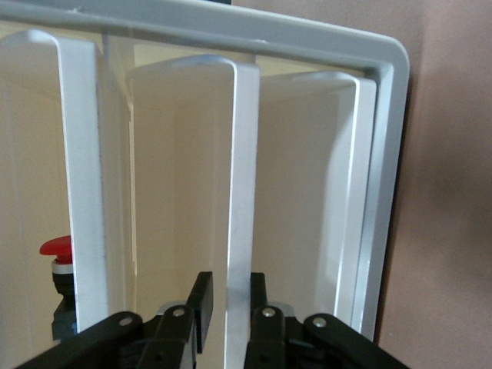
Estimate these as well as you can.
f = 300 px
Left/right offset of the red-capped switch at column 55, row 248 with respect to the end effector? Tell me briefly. 9.6 cm left.
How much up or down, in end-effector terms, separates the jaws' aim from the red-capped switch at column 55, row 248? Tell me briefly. Target offset 2.9 cm up.
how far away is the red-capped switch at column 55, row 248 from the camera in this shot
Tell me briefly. Depth: 16.3 cm.
